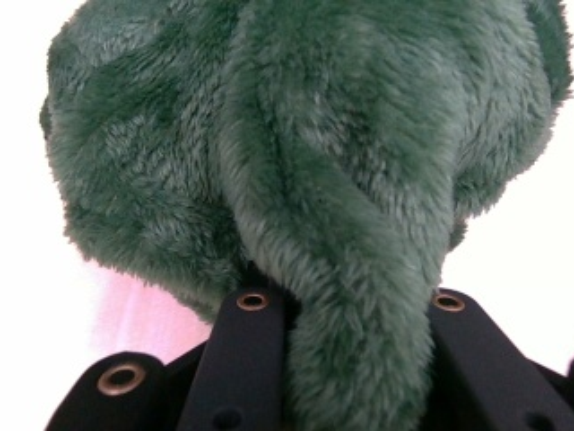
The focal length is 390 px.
Along the viewing direction, how far away is point (160, 395)? Tell me briefly.

About 6.1 cm.

Please report the distance between the lens and point (526, 300). Tell me briefly.

Estimated at 16.4 cm.

Is point (513, 153) nearer than 18 cm to the camera or not? Reply YES or NO.

YES.

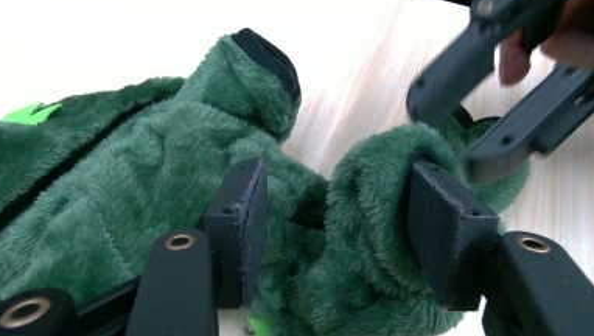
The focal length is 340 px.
Along the viewing direction, how far away is point (55, 237)? Tell me briefly.

About 12.1 cm.

Please report the distance between the lens and point (591, 176). Tell me briefly.

Estimated at 20.5 cm.

Is point (52, 145) nearer than 28 cm to the camera or not? Reply YES or NO.

YES.

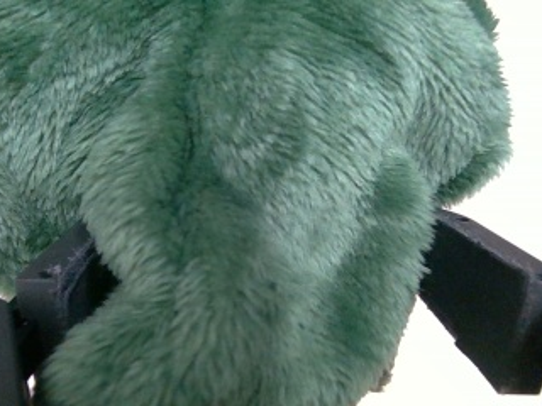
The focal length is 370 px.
Along the viewing direction, how far away is point (317, 180)? Tell me briefly.

About 7.0 cm.

Please report the distance between the lens and point (7, 237). Tell me briefly.

Estimated at 7.7 cm.

Is point (7, 105) nearer than 20 cm to the camera or not? Reply YES or NO.

YES.

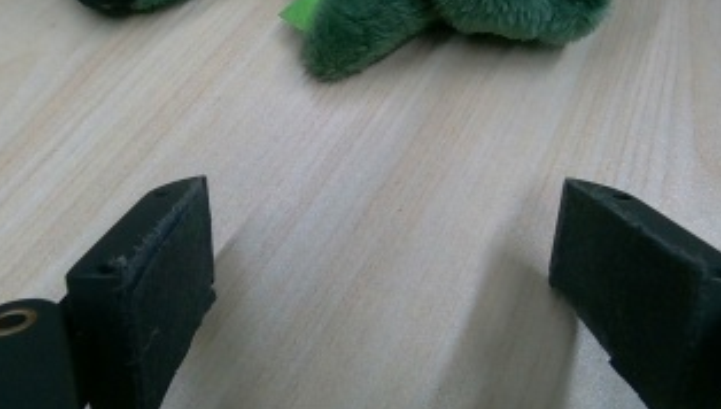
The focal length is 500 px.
Along the viewing direction, how far away is point (577, 187)? Tell me briefly.

About 8.2 cm.

Please report the distance between the lens and point (180, 233). Tell me briefly.

Estimated at 7.6 cm.

Is point (614, 398) nearer than 5 cm to the camera or not? Reply YES or NO.

NO.

